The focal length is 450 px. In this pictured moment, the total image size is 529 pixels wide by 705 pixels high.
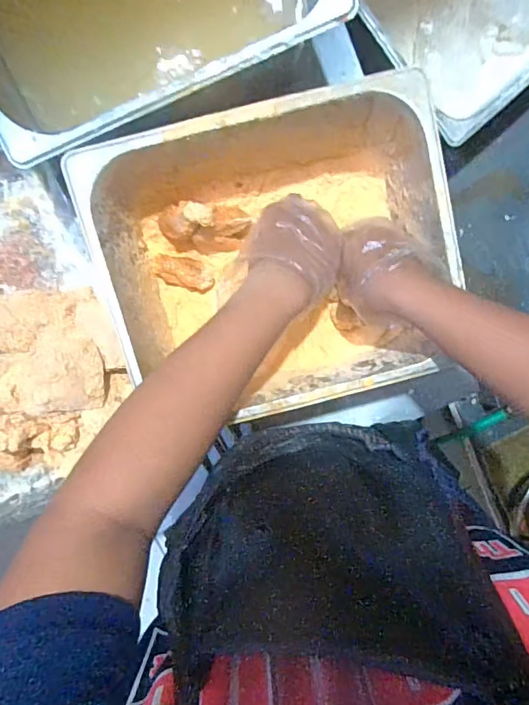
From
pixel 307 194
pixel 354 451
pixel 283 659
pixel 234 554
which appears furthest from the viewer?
pixel 307 194

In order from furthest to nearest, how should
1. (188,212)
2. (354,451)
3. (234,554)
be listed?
(188,212), (354,451), (234,554)

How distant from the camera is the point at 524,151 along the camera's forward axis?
29.56 inches

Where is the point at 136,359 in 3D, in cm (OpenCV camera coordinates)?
(-12.0, 0.8, 44.3)

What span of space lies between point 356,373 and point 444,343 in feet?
0.296

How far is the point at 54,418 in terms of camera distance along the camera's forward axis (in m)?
0.536

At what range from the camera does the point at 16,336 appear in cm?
55.1

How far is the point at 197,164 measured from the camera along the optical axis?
0.519 metres

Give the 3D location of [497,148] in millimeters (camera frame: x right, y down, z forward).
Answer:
(390, -338, 765)

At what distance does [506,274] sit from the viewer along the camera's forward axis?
0.797 metres

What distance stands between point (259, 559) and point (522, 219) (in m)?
0.736

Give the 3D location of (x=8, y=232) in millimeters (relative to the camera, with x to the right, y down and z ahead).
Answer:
(-297, -137, 572)

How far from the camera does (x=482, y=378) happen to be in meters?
0.381

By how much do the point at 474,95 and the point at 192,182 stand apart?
1.623 feet

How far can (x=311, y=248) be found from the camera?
16.99 inches

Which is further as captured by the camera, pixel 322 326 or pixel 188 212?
pixel 322 326

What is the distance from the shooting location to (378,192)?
1.778 ft

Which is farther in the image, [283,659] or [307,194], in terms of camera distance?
[307,194]

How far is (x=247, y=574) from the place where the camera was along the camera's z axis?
32.4cm

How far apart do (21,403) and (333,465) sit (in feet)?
1.160

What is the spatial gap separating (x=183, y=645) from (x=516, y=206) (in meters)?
0.818

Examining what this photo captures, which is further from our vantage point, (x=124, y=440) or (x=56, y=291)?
(x=56, y=291)

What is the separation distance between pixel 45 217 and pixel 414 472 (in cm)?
50.0
